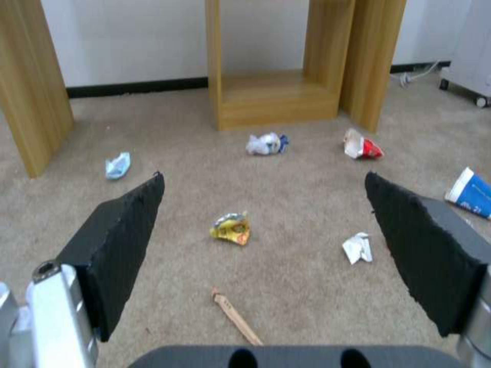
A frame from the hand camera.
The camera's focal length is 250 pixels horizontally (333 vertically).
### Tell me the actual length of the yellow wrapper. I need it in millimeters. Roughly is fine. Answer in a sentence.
The maximum extent of the yellow wrapper is roughly 105 millimeters.

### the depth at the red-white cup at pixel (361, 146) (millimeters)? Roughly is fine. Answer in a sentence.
From the lens, the red-white cup at pixel (361, 146) is about 893 millimeters away.

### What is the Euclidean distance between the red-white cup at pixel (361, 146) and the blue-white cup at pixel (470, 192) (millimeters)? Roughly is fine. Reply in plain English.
Straight-line distance, the red-white cup at pixel (361, 146) to the blue-white cup at pixel (470, 192): 322 millimeters.

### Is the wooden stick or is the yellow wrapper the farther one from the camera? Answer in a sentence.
Between the yellow wrapper and the wooden stick, the one that lies farther from the camera is the yellow wrapper.

